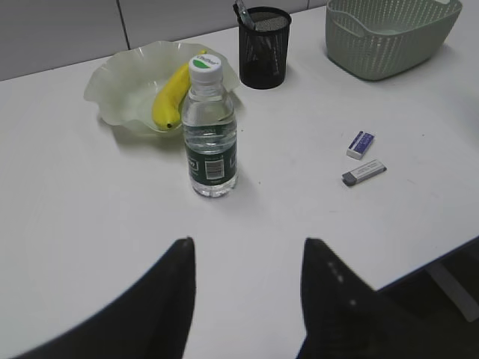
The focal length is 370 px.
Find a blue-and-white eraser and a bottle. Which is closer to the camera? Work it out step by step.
Blue-and-white eraser: at (363, 140), depth ≈ 49.7 cm
Bottle: at (208, 119), depth ≈ 35.8 cm
Depths: 35.8 < 49.7
Answer: bottle
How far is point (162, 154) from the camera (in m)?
0.498
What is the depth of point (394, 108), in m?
0.561
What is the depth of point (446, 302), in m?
0.949
